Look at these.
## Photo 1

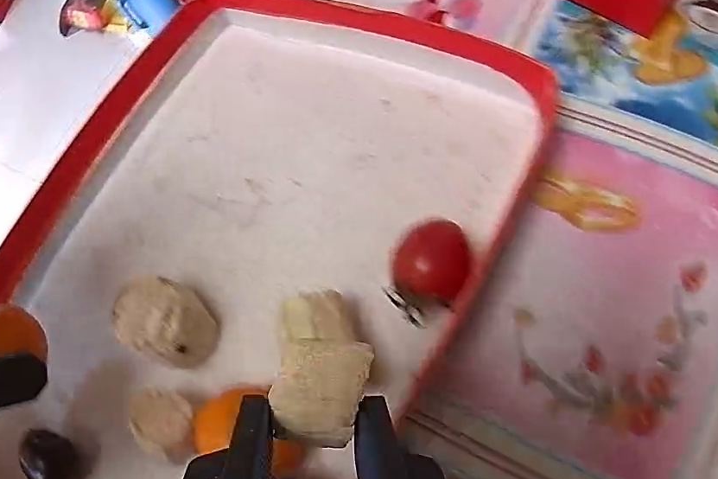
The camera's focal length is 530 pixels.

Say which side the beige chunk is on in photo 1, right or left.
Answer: Left
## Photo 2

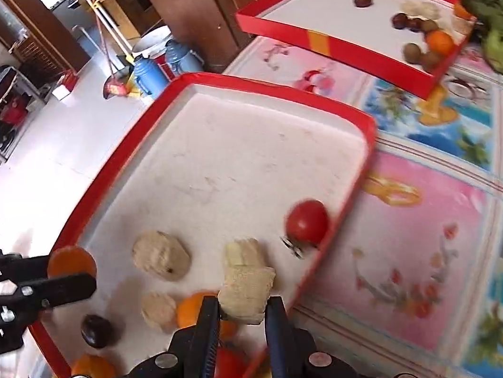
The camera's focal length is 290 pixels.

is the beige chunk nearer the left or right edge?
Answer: Left
